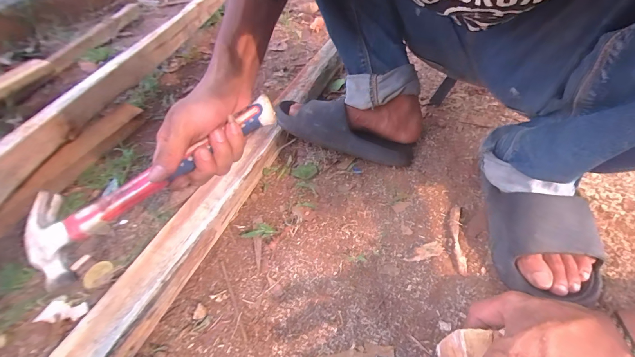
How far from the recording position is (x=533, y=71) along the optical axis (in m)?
0.303

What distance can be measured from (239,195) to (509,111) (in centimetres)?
53.5

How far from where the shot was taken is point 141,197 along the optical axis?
0.306 m

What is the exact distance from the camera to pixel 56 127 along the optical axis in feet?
1.677

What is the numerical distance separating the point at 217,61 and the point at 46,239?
0.792ft

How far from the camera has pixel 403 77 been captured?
44.3 cm

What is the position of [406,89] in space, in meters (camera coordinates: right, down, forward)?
(0.138, -0.137, 0.454)

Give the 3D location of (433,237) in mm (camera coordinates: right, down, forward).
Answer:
(163, 82, 409)

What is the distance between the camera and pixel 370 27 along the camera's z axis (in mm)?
431

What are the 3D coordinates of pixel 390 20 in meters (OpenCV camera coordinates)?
(0.106, -0.229, 0.424)

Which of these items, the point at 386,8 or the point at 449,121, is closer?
the point at 386,8

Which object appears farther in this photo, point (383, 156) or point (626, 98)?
point (383, 156)

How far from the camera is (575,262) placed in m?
0.334

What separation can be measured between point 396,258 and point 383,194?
0.109m

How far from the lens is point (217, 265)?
40.5 centimetres

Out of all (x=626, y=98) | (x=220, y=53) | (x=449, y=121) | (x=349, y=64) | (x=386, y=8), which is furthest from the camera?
(x=449, y=121)

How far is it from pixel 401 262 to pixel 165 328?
0.306 metres

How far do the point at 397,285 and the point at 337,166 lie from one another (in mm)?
222

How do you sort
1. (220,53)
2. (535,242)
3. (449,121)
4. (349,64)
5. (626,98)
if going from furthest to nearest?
(449,121)
(349,64)
(535,242)
(220,53)
(626,98)

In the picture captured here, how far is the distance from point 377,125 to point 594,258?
32.3cm

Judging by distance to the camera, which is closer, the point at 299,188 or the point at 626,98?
the point at 626,98

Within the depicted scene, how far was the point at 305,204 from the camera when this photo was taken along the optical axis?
45.9 centimetres

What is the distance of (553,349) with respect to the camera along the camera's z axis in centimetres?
19.1
